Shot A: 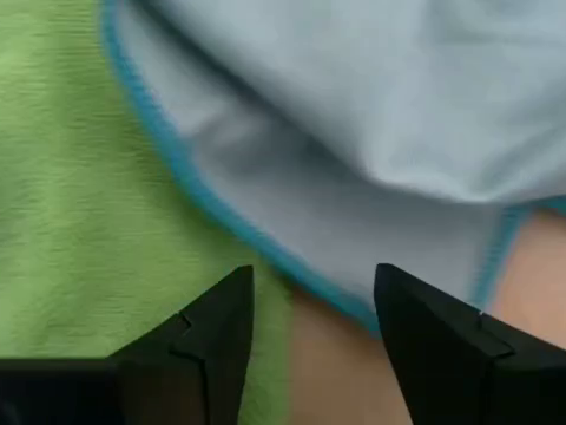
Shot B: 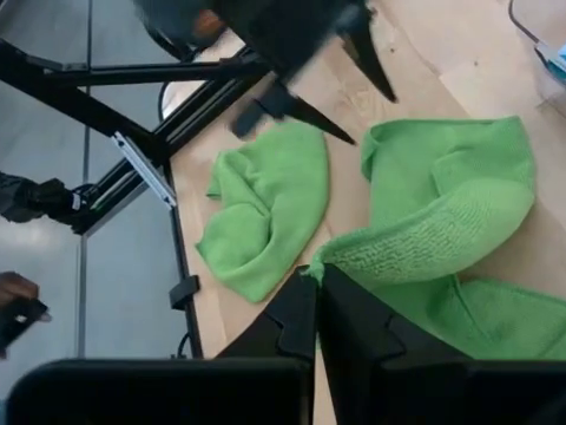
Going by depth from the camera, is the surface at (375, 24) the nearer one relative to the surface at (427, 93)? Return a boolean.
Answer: false
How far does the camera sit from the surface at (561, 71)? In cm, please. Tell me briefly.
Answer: 32.9 cm.
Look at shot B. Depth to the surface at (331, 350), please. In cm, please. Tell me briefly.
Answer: Roughly 8.5 cm from the viewpoint.
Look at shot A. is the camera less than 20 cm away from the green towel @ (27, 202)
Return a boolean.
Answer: true
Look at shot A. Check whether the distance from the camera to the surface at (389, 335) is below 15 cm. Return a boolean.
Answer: true
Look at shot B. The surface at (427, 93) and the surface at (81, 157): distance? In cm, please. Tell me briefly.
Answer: Close to 295.7 cm.
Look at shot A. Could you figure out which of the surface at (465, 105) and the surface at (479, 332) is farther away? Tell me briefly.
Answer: My answer is the surface at (465, 105).
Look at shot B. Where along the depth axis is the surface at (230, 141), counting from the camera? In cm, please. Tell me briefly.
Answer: 61.5 cm, roughly.
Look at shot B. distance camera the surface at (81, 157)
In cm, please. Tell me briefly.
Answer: That's 284.9 cm.
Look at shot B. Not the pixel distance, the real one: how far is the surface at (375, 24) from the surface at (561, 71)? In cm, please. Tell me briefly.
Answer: Approximately 26.1 cm.
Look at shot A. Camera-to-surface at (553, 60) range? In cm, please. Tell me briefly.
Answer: The surface at (553, 60) sits about 14.3 cm away.
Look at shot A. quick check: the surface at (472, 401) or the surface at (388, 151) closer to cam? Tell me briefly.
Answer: Closer: the surface at (472, 401)
